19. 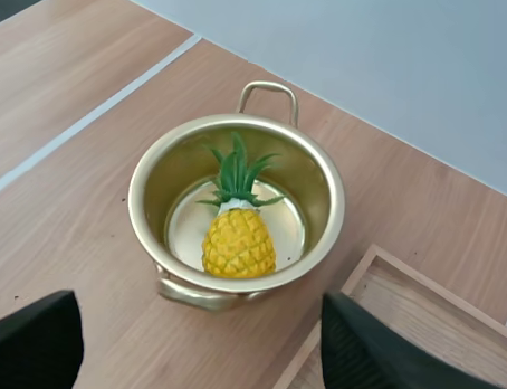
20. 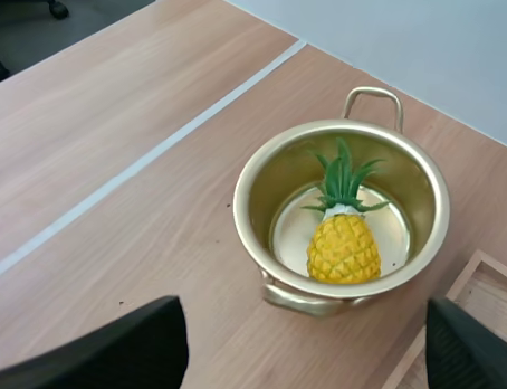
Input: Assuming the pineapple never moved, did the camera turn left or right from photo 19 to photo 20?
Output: Left.
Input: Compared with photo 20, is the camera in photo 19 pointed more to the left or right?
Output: Right.
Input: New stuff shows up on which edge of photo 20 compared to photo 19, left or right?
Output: Left.
